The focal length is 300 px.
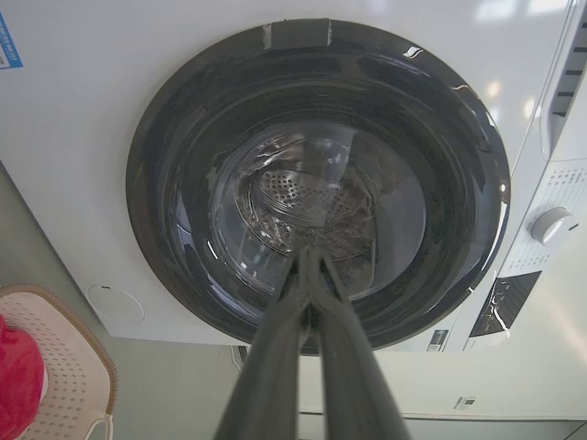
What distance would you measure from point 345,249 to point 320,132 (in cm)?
19.1

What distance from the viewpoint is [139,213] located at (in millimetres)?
372

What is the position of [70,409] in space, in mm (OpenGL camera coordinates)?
(-321, -274, -432)

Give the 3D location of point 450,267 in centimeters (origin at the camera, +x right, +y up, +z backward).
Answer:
(21.1, -6.5, -38.9)

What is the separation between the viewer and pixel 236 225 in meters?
0.426

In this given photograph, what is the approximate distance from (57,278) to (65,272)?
0.054 feet

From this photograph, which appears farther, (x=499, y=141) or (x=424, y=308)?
(x=424, y=308)

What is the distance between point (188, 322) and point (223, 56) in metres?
0.449

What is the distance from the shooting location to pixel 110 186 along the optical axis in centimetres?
38.8

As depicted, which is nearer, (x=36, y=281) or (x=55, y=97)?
(x=55, y=97)

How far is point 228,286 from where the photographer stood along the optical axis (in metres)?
0.449

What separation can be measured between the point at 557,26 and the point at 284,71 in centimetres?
26.5

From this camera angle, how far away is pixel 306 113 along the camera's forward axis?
0.320 meters

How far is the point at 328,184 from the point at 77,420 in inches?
19.26

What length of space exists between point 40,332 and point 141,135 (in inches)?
10.98

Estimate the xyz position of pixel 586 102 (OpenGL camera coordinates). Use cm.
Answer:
(31.5, 12.6, -28.5)

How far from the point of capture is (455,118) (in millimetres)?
284

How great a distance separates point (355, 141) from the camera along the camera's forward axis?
351 mm

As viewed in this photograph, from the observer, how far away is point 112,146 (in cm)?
35.7

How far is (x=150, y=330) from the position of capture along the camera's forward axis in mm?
568
